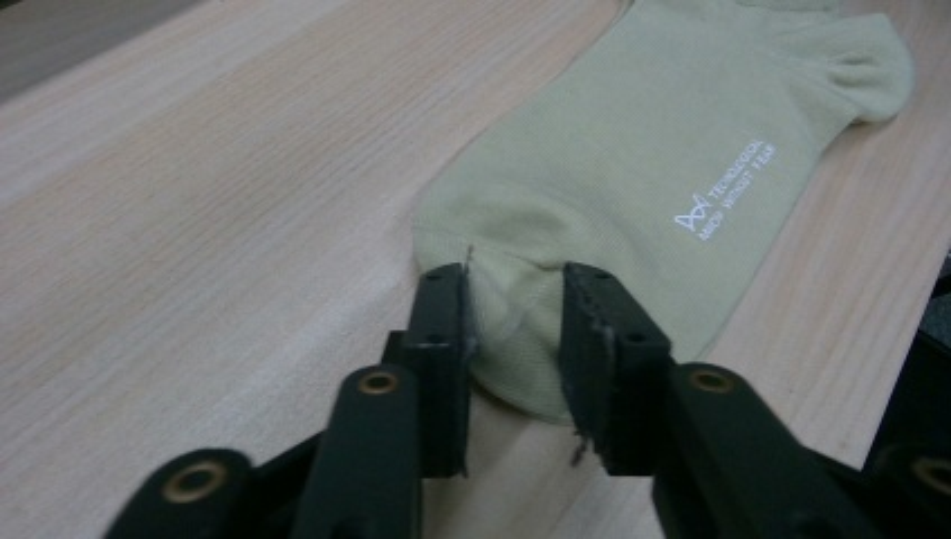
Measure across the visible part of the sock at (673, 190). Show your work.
Real span ≈ 8.5 cm
Edges: (569, 68), (750, 280)
Apparent span = sqrt((750 - 569)^2 + (280 - 68)^2) = 279 px
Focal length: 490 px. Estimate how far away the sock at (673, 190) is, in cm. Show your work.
Depth = focal length * real span / apparent span = 490 * 8.5 / 279 = 14.9 cm
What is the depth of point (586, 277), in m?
0.09
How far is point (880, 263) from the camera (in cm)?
14.1
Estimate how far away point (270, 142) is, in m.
0.13
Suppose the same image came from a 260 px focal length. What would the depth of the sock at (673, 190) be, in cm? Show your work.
Depth = focal length * real span / apparent span = 260 * 8.5 / 279 = 7.9 cm
